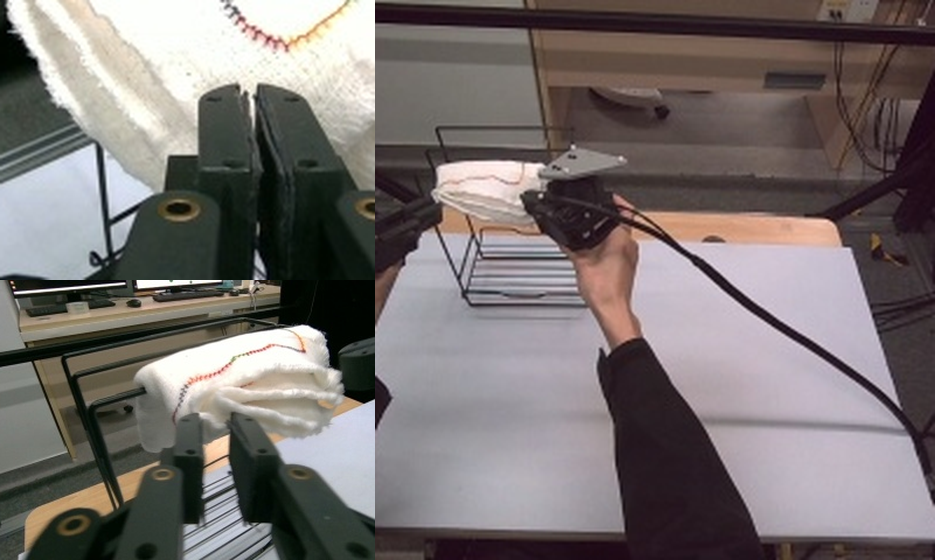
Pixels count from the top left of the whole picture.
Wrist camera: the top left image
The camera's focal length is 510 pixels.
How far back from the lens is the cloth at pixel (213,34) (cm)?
Approximately 12.1cm.
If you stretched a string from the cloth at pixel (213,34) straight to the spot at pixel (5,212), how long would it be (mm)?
Approximately 350mm.
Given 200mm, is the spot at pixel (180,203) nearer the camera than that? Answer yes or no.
Yes.
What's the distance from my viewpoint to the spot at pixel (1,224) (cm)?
Approximately 41.6cm.
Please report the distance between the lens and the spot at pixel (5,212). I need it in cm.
Approximately 42.5cm.
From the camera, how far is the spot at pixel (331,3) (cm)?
Approximately 10.6cm.
